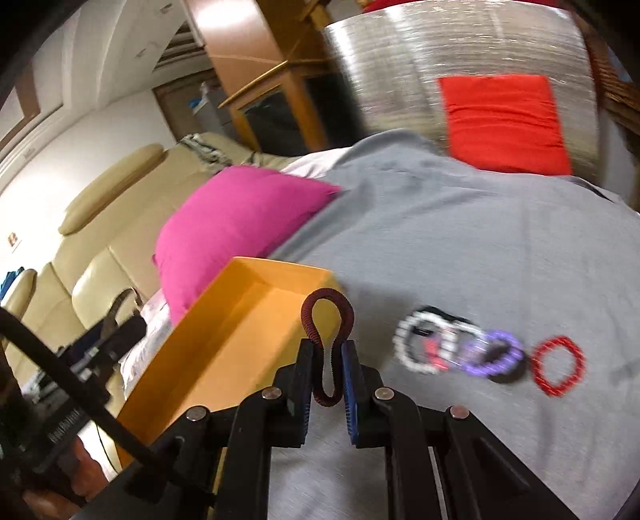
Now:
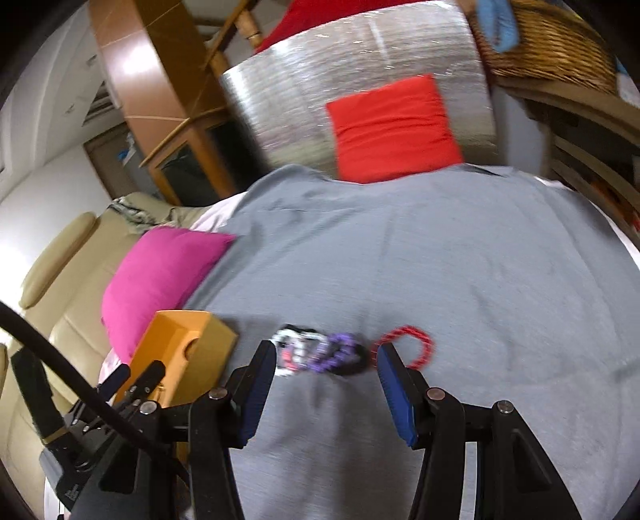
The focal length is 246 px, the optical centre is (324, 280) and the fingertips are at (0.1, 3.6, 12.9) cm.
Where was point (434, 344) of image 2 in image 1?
[585, 361]
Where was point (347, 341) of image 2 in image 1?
[513, 342]
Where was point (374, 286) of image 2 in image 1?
[522, 281]
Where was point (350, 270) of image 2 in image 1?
[493, 257]
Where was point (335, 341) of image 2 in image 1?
[493, 340]
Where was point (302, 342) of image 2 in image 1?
[452, 333]
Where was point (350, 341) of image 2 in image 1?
[516, 343]
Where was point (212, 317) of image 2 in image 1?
[330, 277]
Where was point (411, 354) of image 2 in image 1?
[567, 368]
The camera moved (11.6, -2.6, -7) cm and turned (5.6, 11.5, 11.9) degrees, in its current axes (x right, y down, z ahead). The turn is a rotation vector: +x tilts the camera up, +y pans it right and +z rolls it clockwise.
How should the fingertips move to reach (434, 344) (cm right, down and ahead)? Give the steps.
In image 1: (585, 361)
Lens distortion: too large to triangulate
Estimated depth ≈ 23.4 cm
Right of the camera ≈ 11.6 cm
Down from the camera ≈ 6.7 cm
From the fingertips = (right, down, depth) - fingertips = (11.6, 6.7, 23.4) - (0.1, 3.6, 12.9) = (11.5, 3.1, 10.5) cm
Between the fingers? no
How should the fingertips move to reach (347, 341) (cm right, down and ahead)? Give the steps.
In image 1: (513, 342)
Lens distortion: too large to triangulate
Estimated depth ≈ 26.5 cm
Right of the camera = (x - centre x) · depth / focal length = (347 - 324) · 26.5 / 246 = 2.5 cm
Down from the camera = (y - centre y) · depth / focal length = (341 - 280) · 26.5 / 246 = 6.6 cm
From the fingertips = (right, down, depth) - fingertips = (2.5, 6.6, 26.5) - (0.1, 3.6, 12.9) = (2.4, 3.0, 13.6) cm
Between the fingers? no
